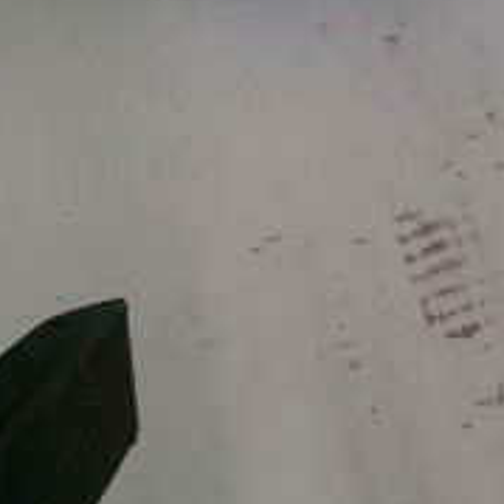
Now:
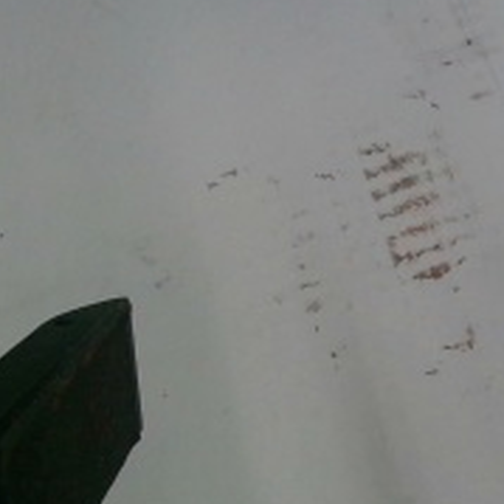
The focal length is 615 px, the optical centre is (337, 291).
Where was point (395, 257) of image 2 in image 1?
[428, 317]
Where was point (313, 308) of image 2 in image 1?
[353, 366]
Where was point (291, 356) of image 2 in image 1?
[333, 411]
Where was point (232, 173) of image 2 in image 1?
[274, 238]
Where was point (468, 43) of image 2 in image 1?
[490, 117]
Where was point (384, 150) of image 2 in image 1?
[415, 217]
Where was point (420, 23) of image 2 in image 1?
[446, 99]
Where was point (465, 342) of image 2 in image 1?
[497, 397]
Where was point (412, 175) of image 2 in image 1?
[442, 240]
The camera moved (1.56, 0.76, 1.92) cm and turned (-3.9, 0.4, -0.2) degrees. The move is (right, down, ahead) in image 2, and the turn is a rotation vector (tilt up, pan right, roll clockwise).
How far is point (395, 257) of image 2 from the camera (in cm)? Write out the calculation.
Same point in image 1: (428, 317)
Lens distortion: small
With the camera's turn undone = (428, 317) rotated by (3.9, -0.4, 0.2) degrees = (424, 275)
Disparity in x = 424 - 395 = 29 px
Pixels from centre = 424 - 337 = 87 px
Depth = (focal length · move right - pixels from centre · move ahead) / disparity = (615 · 1.56 - 87 · 1.92) / 29 = (959.4 - 167.04) / 29 = 792.36 / 29 = 27.3 cm
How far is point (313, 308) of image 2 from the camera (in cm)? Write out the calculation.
Same point in image 1: (353, 366)
Lens distortion: small
With the camera's turn undone = (353, 366) rotated by (3.9, -0.4, 0.2) degrees = (348, 324)
Disparity in x = 348 - 313 = 35 px
Pixels from centre = 348 - 337 = 11 px
Depth = (focal length · move right - pixels from centre · move ahead) / disparity = (615 · 1.56 - 11 · 1.92) / 35 = (959.4 - 21.12) / 35 = 938.28 / 35 = 26.8 cm
